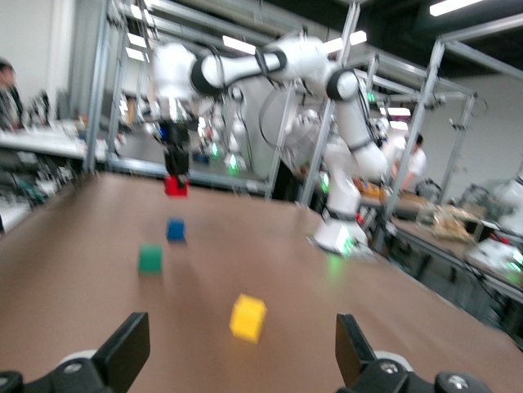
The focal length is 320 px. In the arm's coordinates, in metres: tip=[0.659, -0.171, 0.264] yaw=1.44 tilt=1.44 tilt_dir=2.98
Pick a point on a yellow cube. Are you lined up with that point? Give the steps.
Yellow cube: pixel (249, 310)
Where the gripper would land if it went straight down: below the image
Offset right in the image ≈ 0.030 m
Offset up in the image ≈ 0.377 m
Image right, in the arm's axes = (cos(yaw), sin(yaw)) = (cos(1.44), sin(1.44)) = (0.130, 0.991)
Image up, in the arm's axes = (-sin(yaw), cos(yaw)) = (-0.991, 0.130)
Move = offset right · image right + offset up · image up = 0.030 · (0.130, 0.991) + 0.377 · (-0.991, 0.130) = (-0.370, 0.079) m
Target = tip + move = (0.659, -0.171) + (-0.370, 0.079) = (0.289, -0.092) m
Length of the move = √((-0.370)² + 0.079²) = 0.378 m
Lined up (within 0.02 m)? 0.378 ≥ 0.02, so no
